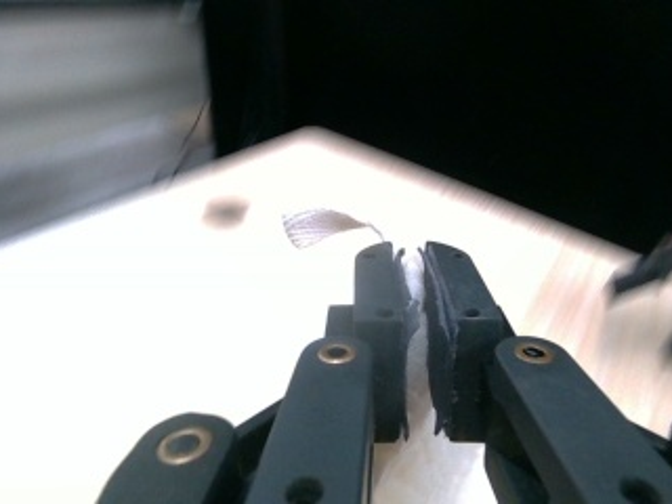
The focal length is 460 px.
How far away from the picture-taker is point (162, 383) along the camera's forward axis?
321 millimetres

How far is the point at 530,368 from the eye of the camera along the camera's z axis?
6.4 centimetres

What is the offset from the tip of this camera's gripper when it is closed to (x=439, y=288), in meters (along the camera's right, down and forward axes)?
(0.004, 0.000, -0.023)

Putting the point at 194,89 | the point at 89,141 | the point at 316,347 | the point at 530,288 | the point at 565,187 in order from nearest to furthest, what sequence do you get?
the point at 316,347
the point at 530,288
the point at 565,187
the point at 89,141
the point at 194,89

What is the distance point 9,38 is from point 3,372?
55.29 inches

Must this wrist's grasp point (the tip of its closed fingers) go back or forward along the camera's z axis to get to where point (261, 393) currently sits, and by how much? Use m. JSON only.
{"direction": "forward", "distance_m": 0.209}

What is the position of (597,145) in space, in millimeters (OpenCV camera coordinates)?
(498, -202, 833)

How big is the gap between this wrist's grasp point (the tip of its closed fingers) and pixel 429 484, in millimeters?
218

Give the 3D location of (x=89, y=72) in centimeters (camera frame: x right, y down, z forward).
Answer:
(-80.7, -59.0, 154.5)

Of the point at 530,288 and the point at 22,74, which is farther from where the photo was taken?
the point at 22,74

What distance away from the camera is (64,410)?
0.982ft

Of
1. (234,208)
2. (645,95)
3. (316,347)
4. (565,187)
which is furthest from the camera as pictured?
(565,187)

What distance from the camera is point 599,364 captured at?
0.370 meters

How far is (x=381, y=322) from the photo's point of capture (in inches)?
3.07

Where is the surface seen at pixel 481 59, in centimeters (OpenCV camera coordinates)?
(29.9, -39.2, 91.1)

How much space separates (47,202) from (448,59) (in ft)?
4.476

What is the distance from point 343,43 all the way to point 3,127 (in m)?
1.054

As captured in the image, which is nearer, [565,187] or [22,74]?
[565,187]

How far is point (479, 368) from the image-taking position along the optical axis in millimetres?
76

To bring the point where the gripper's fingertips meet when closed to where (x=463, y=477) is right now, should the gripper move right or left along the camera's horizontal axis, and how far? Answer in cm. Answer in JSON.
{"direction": "right", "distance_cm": 6.4}

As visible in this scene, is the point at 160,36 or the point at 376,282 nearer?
the point at 376,282

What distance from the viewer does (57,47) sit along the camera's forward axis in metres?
1.439

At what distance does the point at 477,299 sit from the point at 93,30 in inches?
70.12

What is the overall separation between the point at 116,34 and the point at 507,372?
1837 mm

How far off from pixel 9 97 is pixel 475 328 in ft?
5.593

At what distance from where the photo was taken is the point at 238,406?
31.2cm

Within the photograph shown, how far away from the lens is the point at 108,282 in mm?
396
